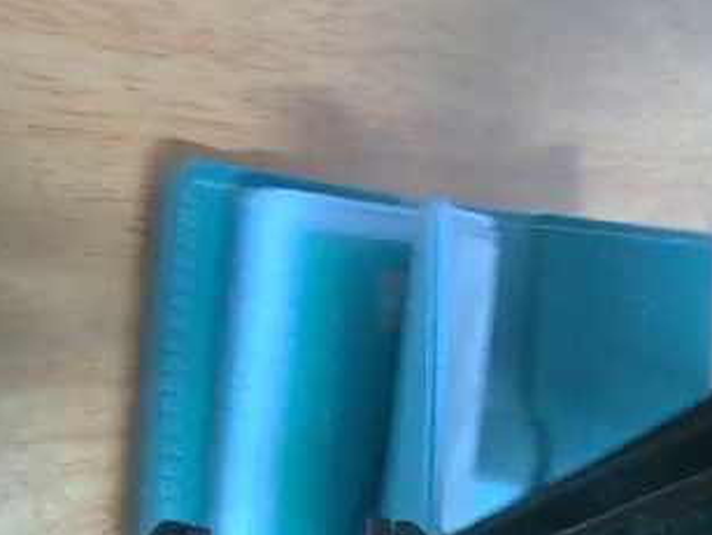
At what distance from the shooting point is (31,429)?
0.113 m

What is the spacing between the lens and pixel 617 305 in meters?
0.221

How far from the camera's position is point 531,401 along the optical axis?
20.6cm

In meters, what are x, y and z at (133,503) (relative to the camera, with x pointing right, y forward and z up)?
(-0.032, 0.128, -0.034)

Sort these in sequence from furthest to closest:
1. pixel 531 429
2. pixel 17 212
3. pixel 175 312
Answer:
pixel 531 429 → pixel 175 312 → pixel 17 212

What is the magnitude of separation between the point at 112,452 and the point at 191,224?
0.111 feet

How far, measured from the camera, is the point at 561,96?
0.236 m

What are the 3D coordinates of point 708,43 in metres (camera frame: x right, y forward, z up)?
(0.126, 0.335, 0.081)

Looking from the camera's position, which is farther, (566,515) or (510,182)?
(510,182)

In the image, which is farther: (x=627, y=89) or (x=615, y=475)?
(x=627, y=89)

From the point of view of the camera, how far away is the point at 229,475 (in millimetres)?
132

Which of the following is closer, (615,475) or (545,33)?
(615,475)

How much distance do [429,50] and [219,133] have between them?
62 mm

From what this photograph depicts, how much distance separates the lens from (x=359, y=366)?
15.3 centimetres

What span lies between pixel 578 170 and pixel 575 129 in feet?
0.037

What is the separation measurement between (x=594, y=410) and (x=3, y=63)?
0.511 ft

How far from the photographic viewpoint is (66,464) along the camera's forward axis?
11.8 centimetres

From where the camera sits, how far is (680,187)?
1.062 ft

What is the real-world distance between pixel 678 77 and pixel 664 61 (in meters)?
0.015

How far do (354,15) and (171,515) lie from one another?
90 mm

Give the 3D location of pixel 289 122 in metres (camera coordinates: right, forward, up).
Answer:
(-0.011, 0.149, 0.024)

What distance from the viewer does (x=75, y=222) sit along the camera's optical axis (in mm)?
116

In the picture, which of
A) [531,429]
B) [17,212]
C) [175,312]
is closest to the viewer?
[17,212]
